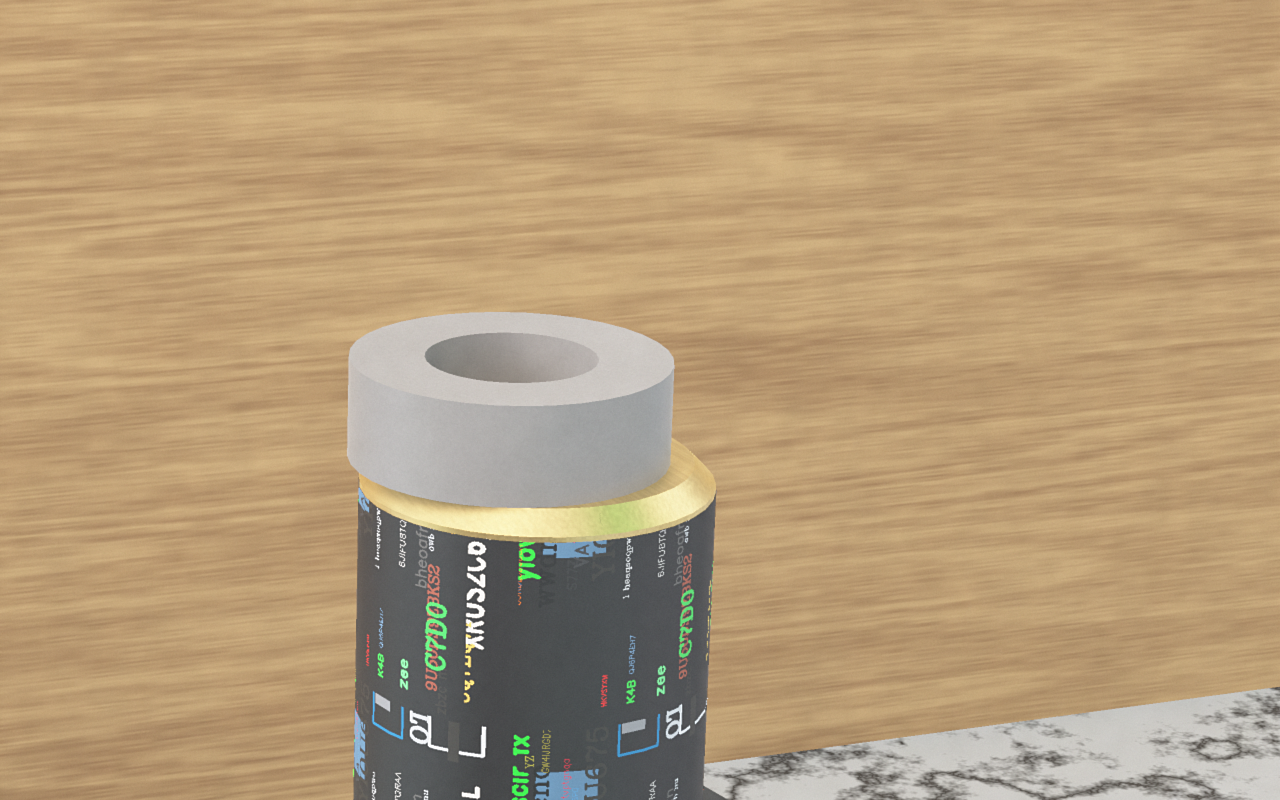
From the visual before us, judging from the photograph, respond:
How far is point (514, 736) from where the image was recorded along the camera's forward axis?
2.420ft

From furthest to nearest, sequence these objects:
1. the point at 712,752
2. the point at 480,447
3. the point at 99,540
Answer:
the point at 712,752, the point at 99,540, the point at 480,447

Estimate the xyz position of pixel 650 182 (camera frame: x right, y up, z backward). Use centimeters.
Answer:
(0.9, 19.0, -358.4)

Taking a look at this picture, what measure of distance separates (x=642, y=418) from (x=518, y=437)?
2.5 cm

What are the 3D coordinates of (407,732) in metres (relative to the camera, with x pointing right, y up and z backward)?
(-0.042, -0.061, -0.746)

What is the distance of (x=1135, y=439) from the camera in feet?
12.695

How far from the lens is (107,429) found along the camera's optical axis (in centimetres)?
344.4

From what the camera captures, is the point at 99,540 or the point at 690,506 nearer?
the point at 690,506

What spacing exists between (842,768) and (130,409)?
2.541 ft

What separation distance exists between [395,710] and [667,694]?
5.0 cm

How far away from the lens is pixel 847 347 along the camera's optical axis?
371.3cm

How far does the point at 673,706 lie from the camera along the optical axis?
750mm

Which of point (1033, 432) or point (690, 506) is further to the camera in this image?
point (1033, 432)

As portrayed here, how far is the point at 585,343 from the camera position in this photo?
29.99 inches

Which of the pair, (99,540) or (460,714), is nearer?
(460,714)

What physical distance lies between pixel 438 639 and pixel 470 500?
0.027 metres

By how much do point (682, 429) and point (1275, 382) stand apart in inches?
24.49

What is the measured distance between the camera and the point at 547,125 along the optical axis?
11.574ft

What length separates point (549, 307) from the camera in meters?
3.579

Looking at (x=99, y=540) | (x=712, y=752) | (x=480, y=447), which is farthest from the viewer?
(x=712, y=752)

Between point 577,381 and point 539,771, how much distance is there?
0.232ft

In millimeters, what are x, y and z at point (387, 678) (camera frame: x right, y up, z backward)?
(-46, -51, -748)

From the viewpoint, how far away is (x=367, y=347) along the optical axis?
2.474 ft
